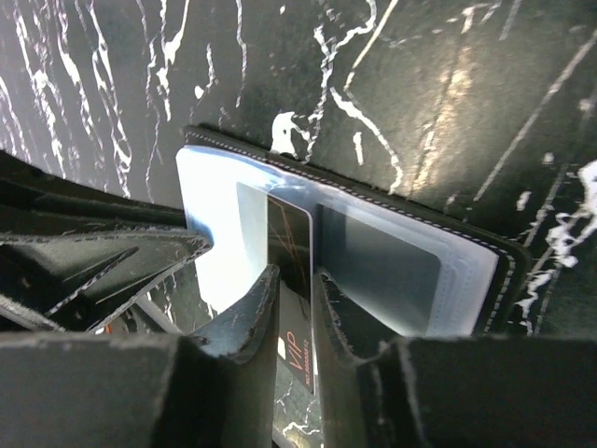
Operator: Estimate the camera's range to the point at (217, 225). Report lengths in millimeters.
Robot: Around 178 mm.
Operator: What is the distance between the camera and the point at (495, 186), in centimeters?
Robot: 9.8 cm, roughly.
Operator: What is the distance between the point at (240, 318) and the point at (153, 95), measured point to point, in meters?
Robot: The distance is about 0.159 m.
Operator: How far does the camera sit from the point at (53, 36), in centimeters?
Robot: About 26.2 cm from the camera.
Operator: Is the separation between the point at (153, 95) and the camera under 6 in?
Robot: no
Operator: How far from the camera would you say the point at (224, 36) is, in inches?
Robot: Looks like 5.8 in.
